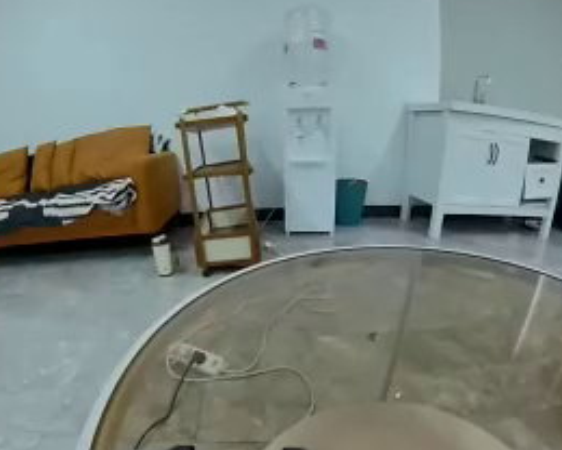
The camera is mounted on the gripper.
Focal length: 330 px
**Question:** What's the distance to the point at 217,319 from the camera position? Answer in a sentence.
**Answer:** The point at 217,319 sits about 0.4 m away.

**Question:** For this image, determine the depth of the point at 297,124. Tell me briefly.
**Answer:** Roughly 1.8 m.

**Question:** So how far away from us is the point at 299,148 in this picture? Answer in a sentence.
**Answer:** The depth is 1.9 m.

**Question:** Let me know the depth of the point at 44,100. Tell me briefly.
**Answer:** 1.9 m.

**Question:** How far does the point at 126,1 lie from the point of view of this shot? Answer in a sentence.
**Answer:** The camera is 1.8 m from the point at 126,1.

